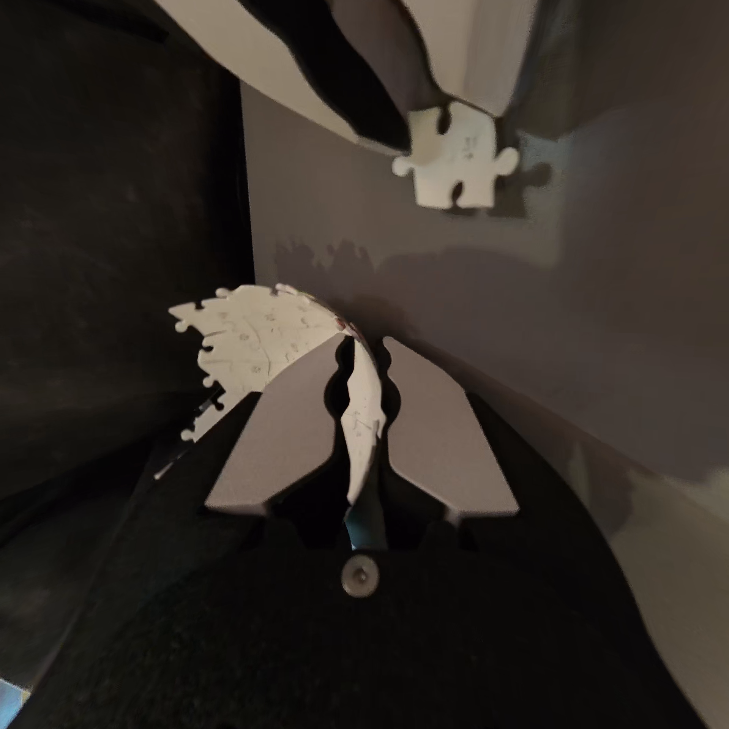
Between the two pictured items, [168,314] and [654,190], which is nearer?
[654,190]

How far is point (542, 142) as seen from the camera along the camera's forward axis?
0.258 ft

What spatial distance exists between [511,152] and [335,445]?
0.088m

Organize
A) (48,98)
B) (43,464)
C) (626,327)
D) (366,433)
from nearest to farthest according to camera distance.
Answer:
1. (626,327)
2. (366,433)
3. (48,98)
4. (43,464)

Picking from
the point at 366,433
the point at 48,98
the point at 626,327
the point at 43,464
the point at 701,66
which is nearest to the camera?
the point at 701,66

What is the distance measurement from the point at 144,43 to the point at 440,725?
36.7 centimetres

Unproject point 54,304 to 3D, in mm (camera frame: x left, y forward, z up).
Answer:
(226, 224, 44)

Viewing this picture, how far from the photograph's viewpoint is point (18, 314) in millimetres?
213

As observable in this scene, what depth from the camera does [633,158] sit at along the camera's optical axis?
0.220 ft

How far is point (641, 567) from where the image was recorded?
9.1 cm

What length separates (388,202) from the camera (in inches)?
4.80

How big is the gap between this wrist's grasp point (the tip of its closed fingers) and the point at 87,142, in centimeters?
25.3

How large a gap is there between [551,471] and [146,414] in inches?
13.44

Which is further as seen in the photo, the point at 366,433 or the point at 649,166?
the point at 366,433

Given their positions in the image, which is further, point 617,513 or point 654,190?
point 617,513

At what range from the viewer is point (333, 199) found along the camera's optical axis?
146mm

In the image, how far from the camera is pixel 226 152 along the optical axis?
0.258 m

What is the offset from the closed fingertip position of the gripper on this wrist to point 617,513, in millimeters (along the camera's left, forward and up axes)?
(-76, -51, -55)

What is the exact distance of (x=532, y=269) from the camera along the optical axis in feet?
0.293

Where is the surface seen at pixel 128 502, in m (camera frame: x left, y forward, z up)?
(0.218, 0.282, -0.127)

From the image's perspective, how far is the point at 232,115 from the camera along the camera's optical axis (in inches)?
10.13

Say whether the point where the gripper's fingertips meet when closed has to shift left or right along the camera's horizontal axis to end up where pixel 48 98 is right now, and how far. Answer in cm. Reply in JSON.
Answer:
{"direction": "left", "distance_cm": 20.7}

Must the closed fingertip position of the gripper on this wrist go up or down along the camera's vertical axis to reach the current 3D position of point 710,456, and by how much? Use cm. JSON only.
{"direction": "down", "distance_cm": 3.2}

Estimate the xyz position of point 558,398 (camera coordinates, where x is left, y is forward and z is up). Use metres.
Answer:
(-0.060, 0.095, -0.010)

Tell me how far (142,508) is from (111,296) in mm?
253

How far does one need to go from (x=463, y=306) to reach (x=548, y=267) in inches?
1.18

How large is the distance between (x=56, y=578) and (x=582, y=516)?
0.372 meters
